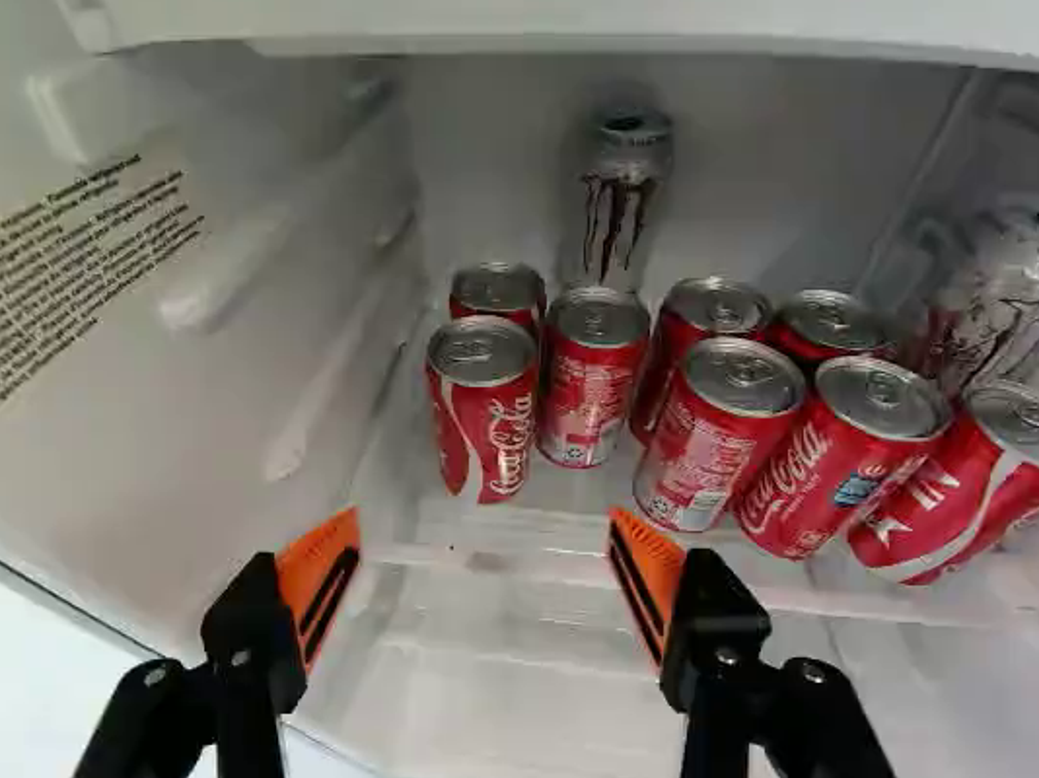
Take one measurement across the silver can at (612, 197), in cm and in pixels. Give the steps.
True span ≈ 6.7 cm
Endpoints: (566, 189), (661, 206)
Apparent span = √((661 − 566)² + (206 − 189)²) = 97 px
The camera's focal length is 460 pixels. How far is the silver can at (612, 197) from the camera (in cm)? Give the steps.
Depth = focal length × true span / apparent span = 460 × 6.7 / 97 = 31.8 cm
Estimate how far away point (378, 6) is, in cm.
9.6
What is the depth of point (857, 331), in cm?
23.4
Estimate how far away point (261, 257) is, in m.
0.187
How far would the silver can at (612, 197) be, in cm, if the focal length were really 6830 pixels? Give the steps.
Depth = focal length × true span / apparent span = 6830 × 6.7 / 97 = 471.8 cm
